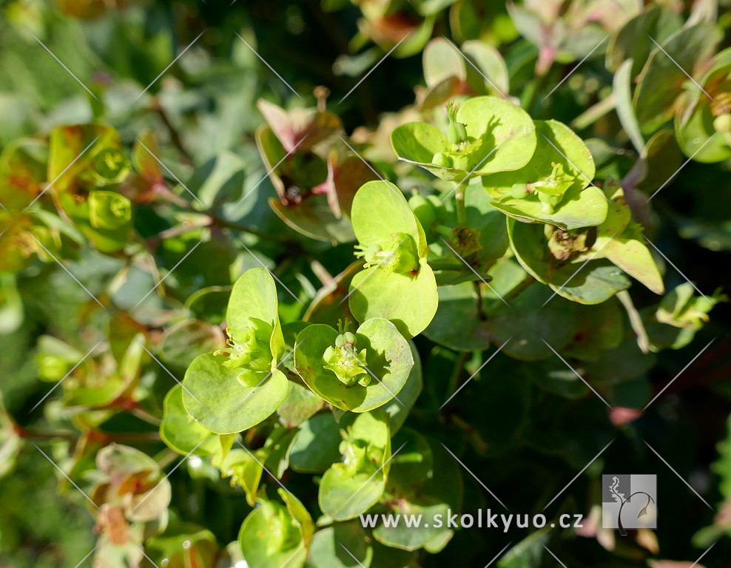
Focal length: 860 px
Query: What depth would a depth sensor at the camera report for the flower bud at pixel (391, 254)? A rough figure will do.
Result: The distance between the lens and the flower bud at pixel (391, 254) is 13 cm.
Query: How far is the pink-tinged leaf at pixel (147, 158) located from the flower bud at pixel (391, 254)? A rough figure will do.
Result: A string stretched from the pink-tinged leaf at pixel (147, 158) to the flower bud at pixel (391, 254) would measure 7 cm.
